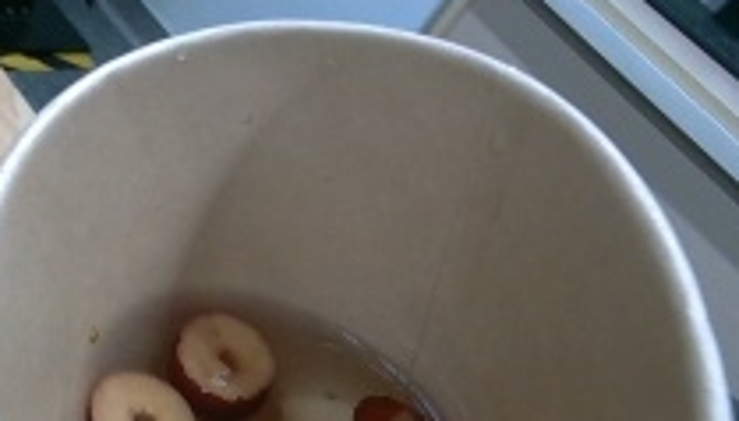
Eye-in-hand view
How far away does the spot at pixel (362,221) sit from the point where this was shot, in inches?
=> 4.9in
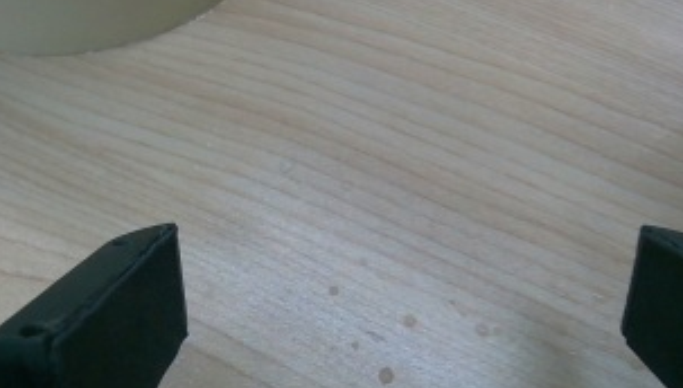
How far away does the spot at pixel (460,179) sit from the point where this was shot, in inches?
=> 5.3in
